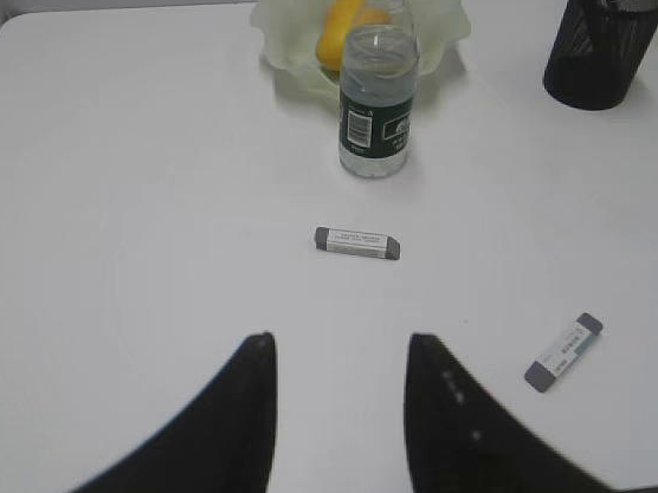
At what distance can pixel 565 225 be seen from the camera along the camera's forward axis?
1.499ft

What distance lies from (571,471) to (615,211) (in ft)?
1.455

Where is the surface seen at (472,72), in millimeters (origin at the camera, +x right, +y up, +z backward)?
(145, 176, -584)

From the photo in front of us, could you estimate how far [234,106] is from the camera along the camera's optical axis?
551 millimetres

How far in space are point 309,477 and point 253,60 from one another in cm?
42.0

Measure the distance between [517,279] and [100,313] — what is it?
0.972ft

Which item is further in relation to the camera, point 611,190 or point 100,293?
point 611,190

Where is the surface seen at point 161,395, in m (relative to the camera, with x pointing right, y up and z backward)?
(-0.105, -0.093, -0.370)

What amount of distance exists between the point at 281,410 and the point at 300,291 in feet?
0.289

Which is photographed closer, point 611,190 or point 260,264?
point 260,264

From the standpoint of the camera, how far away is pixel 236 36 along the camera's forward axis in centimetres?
62.6

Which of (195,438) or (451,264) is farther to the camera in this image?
(451,264)

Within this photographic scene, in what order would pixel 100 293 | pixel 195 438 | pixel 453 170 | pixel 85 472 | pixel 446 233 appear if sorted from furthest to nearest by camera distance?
pixel 453 170 → pixel 446 233 → pixel 100 293 → pixel 85 472 → pixel 195 438

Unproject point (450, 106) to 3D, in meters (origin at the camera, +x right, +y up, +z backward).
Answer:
(0.115, 0.133, -0.549)

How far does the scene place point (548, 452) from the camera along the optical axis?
7.9cm

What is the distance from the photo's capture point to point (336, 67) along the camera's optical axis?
0.551m

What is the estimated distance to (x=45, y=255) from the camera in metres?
0.438

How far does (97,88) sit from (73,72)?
3.9 centimetres

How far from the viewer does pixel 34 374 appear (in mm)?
379

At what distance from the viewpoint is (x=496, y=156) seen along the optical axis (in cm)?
50.6

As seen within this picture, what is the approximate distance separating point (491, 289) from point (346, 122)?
0.553 feet

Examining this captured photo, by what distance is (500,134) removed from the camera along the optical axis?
1.721ft

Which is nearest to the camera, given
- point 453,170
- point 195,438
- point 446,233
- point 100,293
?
point 195,438
